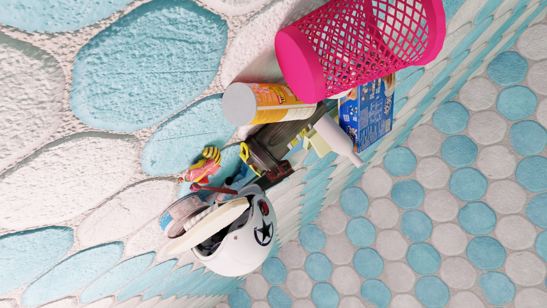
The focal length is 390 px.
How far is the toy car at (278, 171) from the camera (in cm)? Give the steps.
Edge pixels: (266, 177), (289, 163)
True size across the view: about 7.8 cm
Size in the image = sqrt((289 - 266)^2 + (177 - 163)^2) = 27 px
Depth = focal length * true size / size in the image = 390 * 7.8 / 27 = 112.7 cm
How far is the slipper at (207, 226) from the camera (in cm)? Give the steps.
Edge pixels: (166, 253), (247, 200)
True size across the view: about 23.8 cm
Size in the image = sqrt((247 - 166)^2 + (253 - 200)^2) = 97 px
Depth = focal length * true size / size in the image = 390 * 23.8 / 97 = 95.7 cm
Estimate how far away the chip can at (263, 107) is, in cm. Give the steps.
Edge pixels: (223, 114), (316, 103)
True size across the view: about 17.8 cm
Size in the image = sqrt((316 - 223)^2 + (114 - 103)^2) = 94 px
Depth = focal length * true size / size in the image = 390 * 17.8 / 94 = 73.9 cm
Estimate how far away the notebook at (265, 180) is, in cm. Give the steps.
Edge pixels: (244, 185), (295, 171)
True size across the view: about 17.1 cm
Size in the image = sqrt((295 - 244)^2 + (185 - 171)^2) = 53 px
Depth = focal length * true size / size in the image = 390 * 17.1 / 53 = 125.8 cm
